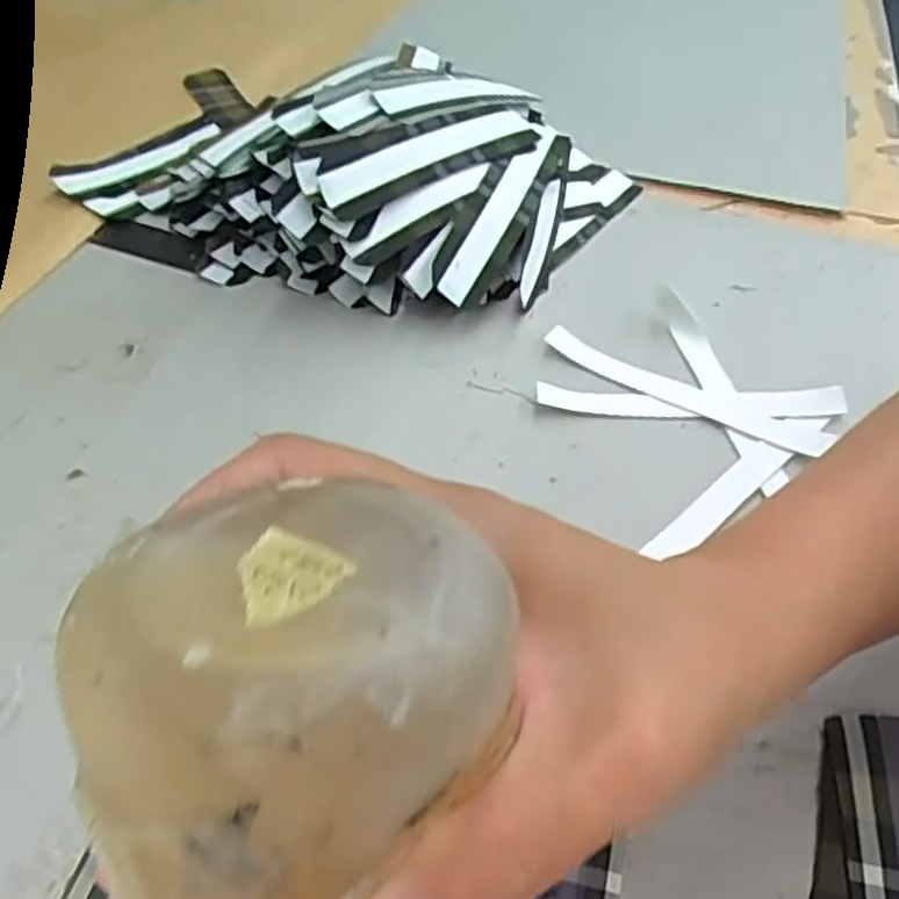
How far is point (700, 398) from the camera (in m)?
0.40
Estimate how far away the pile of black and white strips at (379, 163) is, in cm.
49.0
